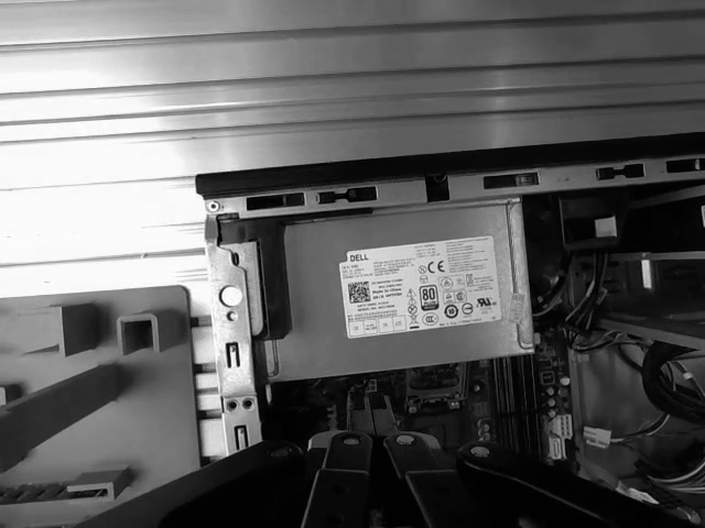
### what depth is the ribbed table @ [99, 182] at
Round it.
36 centimetres

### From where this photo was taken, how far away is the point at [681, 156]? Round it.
21 centimetres

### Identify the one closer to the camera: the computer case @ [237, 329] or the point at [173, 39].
the computer case @ [237, 329]

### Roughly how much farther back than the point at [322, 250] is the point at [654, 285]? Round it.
16 centimetres

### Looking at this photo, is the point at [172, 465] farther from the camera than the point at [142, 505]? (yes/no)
yes

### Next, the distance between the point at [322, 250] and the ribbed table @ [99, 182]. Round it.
26 centimetres

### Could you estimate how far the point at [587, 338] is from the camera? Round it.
35 centimetres

